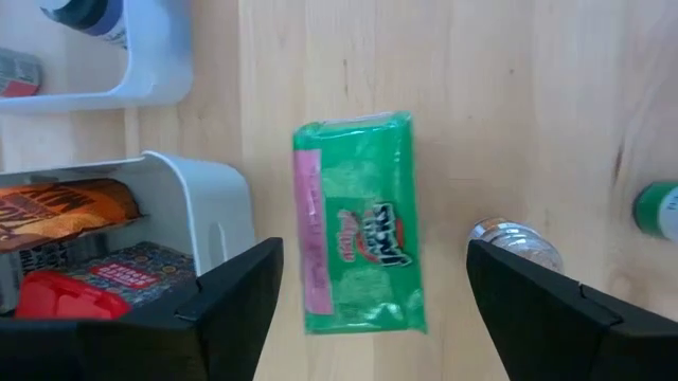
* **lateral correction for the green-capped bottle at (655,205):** 6.3 inches right
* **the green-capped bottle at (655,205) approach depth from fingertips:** 3.0 inches
